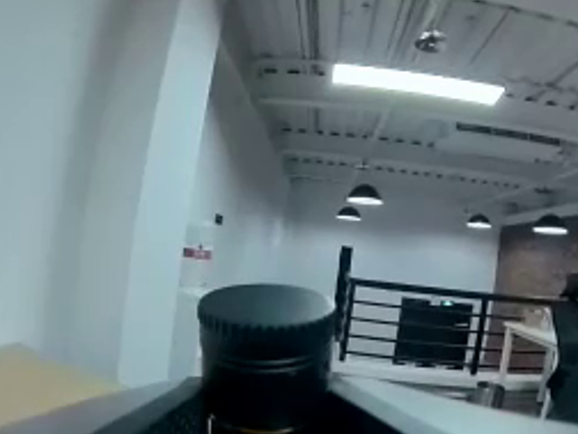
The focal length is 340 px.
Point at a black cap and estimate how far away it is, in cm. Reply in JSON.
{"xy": [264, 336], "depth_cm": 8.6}
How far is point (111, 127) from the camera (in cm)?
133.7
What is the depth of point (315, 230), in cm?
452.6
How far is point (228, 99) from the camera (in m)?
2.903
